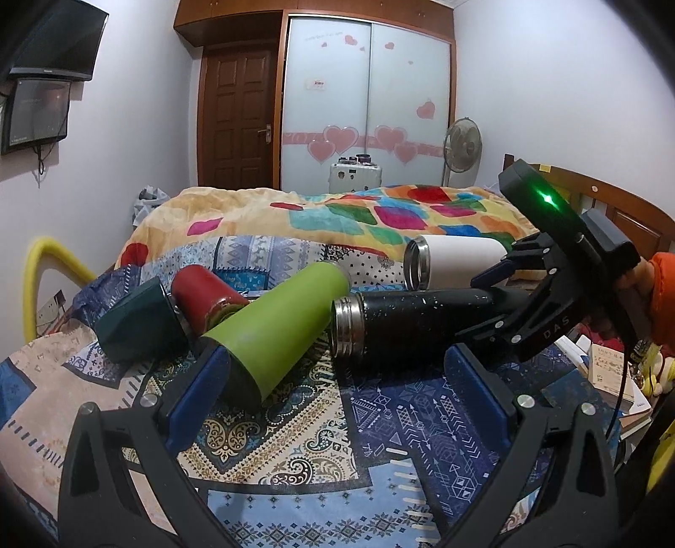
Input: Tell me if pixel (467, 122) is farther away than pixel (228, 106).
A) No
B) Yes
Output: A
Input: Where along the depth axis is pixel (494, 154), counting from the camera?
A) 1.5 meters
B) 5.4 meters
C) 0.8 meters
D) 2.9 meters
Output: A
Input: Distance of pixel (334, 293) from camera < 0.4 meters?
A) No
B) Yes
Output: B
